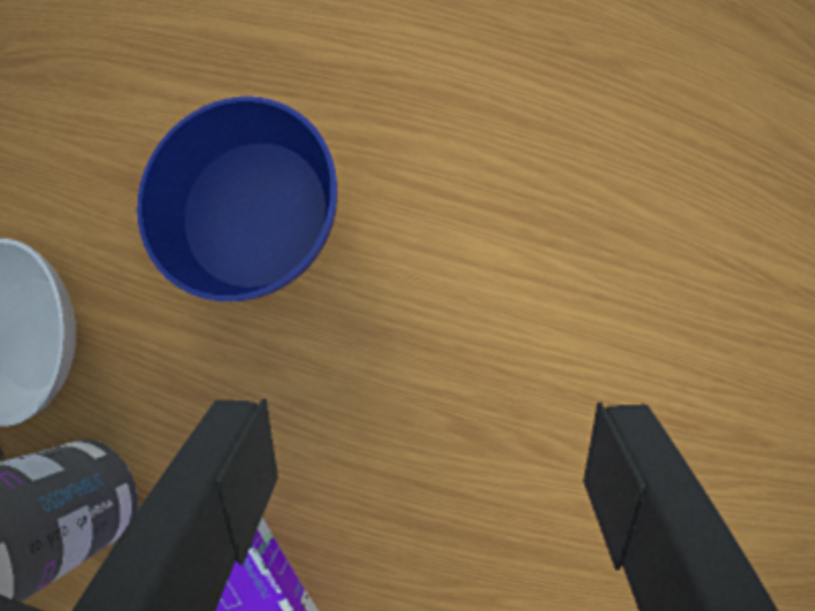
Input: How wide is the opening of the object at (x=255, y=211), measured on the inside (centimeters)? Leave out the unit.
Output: 8.3
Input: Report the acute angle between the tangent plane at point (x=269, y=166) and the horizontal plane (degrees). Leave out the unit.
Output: 0
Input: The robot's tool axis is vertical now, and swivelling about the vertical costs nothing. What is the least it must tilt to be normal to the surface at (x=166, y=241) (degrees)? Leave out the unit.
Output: 78
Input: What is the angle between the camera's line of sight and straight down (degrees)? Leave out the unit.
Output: 4
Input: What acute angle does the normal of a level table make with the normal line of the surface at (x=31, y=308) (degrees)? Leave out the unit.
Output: 0
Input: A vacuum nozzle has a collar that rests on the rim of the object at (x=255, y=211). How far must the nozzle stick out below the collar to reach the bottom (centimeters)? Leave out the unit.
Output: 3.3
